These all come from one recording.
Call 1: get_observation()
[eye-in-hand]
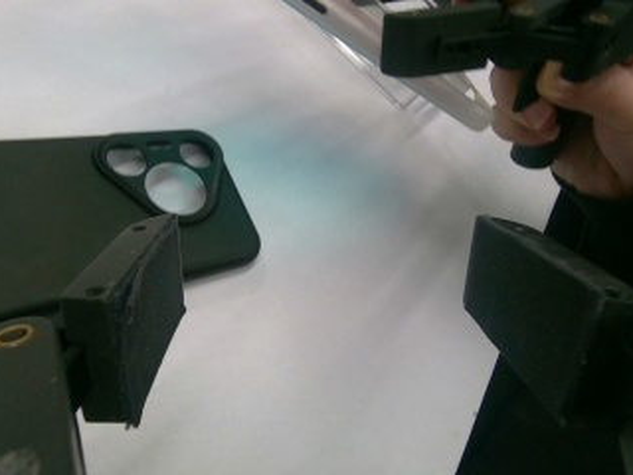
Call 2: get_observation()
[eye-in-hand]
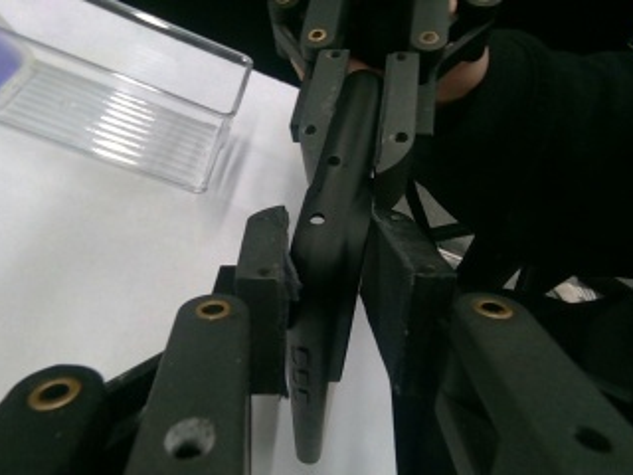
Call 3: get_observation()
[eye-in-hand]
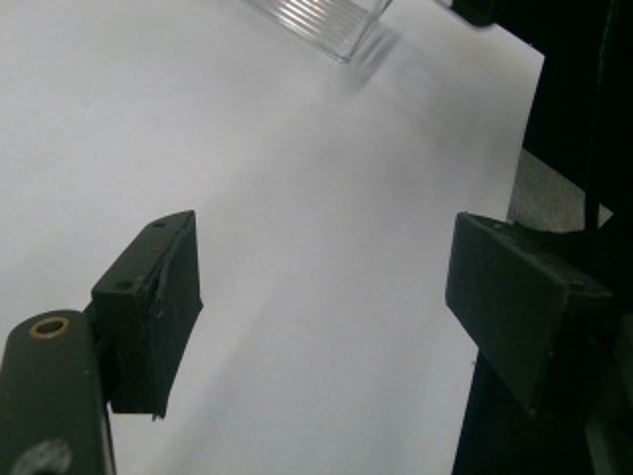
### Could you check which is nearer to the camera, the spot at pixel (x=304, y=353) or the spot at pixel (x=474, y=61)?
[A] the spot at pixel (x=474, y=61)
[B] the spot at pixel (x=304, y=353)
[B] the spot at pixel (x=304, y=353)

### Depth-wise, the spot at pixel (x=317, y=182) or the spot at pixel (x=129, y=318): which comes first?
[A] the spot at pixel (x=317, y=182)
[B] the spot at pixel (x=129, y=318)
[B] the spot at pixel (x=129, y=318)

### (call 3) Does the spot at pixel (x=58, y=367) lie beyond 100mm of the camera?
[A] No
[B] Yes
[A] No

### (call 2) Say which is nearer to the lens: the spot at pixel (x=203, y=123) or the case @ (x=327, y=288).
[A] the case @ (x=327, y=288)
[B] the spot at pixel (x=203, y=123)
[A] the case @ (x=327, y=288)

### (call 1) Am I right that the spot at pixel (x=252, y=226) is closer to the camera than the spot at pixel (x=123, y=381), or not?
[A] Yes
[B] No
[B] No

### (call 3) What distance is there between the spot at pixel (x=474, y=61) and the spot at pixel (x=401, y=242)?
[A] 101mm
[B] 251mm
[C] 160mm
[B] 251mm

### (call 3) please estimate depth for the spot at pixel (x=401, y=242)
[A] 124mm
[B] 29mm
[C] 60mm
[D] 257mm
[D] 257mm

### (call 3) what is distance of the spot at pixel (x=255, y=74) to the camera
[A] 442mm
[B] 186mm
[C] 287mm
[C] 287mm

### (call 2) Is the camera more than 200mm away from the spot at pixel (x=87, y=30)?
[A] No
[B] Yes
[B] Yes

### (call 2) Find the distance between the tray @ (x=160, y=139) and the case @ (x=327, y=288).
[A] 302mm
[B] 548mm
[A] 302mm

